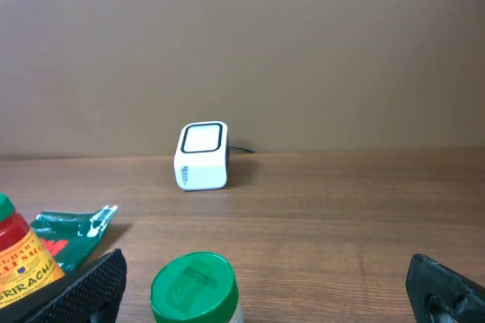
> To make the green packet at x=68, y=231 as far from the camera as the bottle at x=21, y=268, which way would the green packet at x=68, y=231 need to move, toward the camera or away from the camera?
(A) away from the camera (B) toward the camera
(B) toward the camera
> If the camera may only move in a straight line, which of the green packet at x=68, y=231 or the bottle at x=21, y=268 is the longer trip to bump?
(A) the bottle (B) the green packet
(B) the green packet
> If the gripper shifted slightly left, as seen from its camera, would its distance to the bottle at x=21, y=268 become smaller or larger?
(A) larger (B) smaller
(B) smaller
